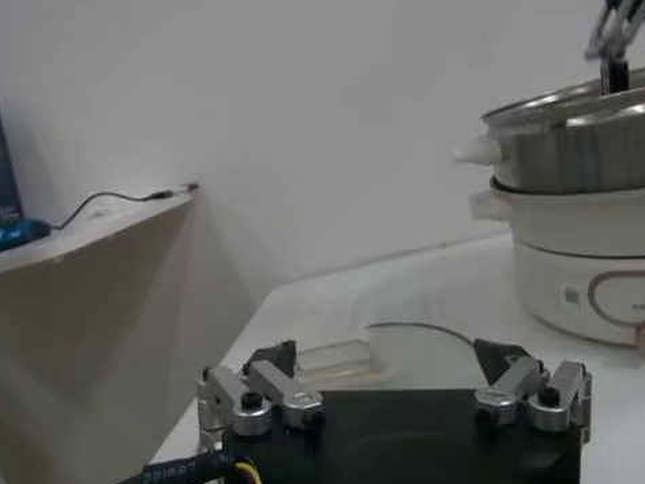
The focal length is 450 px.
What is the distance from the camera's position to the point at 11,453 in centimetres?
110.2

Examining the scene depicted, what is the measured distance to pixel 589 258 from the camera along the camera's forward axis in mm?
355

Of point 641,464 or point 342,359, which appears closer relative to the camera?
point 641,464

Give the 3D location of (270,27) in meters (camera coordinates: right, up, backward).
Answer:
(-0.083, 0.348, -0.737)

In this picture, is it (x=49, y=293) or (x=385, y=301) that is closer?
(x=385, y=301)

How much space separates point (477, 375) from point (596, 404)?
0.343ft

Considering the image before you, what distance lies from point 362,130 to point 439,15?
21.4cm

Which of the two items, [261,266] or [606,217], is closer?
[606,217]

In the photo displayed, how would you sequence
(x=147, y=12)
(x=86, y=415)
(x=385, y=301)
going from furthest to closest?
1. (x=86, y=415)
2. (x=147, y=12)
3. (x=385, y=301)

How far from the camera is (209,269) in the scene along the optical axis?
0.878m

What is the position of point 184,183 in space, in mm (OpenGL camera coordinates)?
(-248, 106, -839)

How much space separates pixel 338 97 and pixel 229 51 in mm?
197

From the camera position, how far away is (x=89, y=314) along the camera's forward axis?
954 mm

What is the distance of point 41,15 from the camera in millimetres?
805

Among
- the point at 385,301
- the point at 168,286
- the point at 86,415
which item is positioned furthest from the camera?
the point at 86,415

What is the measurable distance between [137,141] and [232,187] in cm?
19.0

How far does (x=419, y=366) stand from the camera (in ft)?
1.483

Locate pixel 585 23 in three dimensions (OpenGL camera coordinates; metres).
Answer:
(0.402, 0.334, -0.646)

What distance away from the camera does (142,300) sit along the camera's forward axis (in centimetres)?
92.3

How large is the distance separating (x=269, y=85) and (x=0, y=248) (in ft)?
1.474

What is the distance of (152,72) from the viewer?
0.796 m

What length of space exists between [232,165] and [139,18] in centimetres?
28.2

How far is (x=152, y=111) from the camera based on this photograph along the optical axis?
0.814 meters
